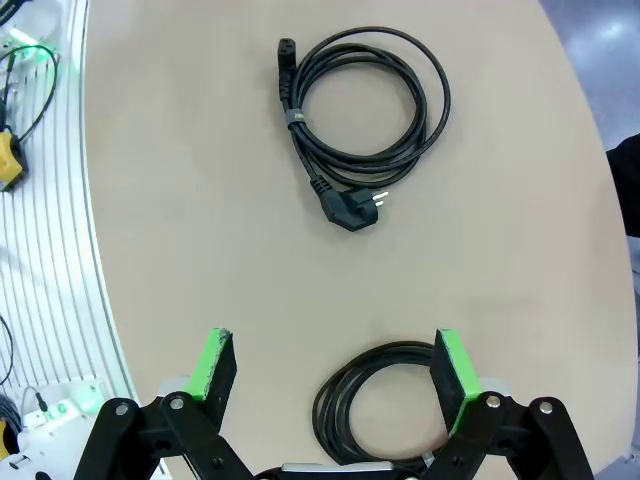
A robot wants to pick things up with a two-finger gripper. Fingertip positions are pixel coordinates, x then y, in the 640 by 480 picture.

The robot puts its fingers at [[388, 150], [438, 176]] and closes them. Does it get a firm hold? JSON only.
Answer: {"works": false, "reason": "finger_hits_object"}

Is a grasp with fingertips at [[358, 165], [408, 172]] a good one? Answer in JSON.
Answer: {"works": false, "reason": "too_narrow"}

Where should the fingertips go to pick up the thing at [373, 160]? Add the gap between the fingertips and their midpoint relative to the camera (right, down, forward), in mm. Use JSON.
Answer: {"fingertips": [[395, 124], [445, 146]], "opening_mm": 54, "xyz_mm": [96, -109, 332]}

